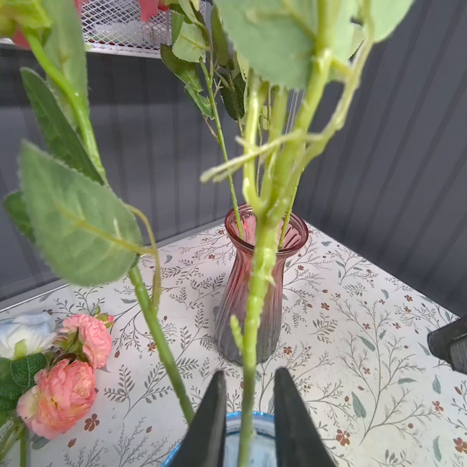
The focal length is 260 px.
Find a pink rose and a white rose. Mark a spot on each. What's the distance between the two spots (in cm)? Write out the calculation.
Pink rose: at (58, 401), depth ≈ 29.2 cm
White rose: at (20, 336), depth ≈ 33.9 cm
Difference in the image plane ≈ 9.8 cm
Depth difference = 33.9 - 29.2 = 4.7 cm
Total distance = √(difference in the image plane² + depth difference²) = √(9.8² + 4.7²) = 10.9 cm
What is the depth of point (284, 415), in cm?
7.2
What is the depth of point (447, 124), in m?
0.510
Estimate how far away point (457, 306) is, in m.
0.596
